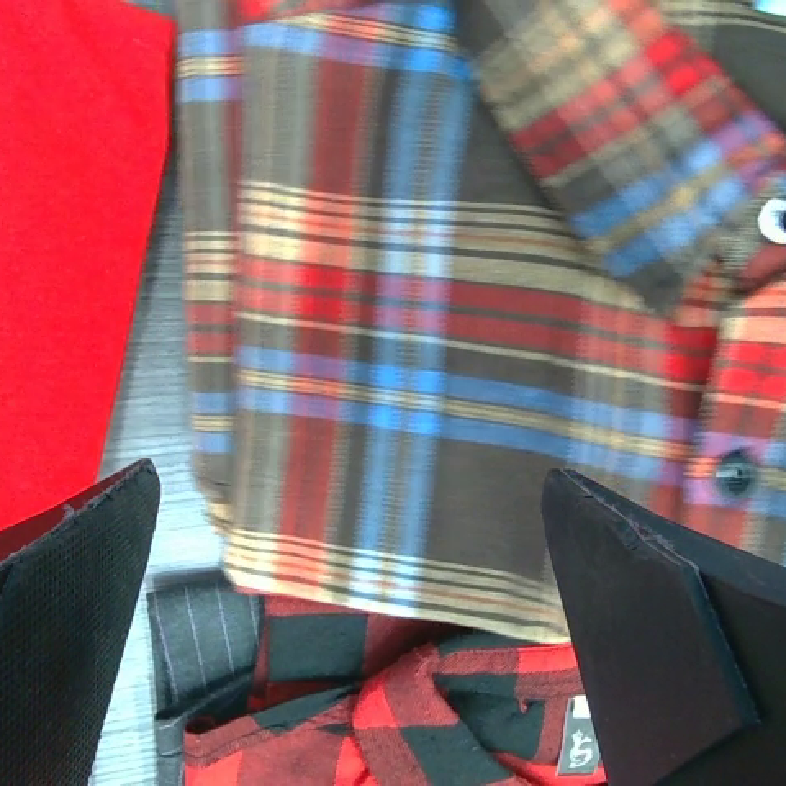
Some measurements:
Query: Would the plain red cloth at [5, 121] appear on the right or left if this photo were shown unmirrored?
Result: Left
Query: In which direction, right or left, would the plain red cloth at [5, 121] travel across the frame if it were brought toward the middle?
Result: Right
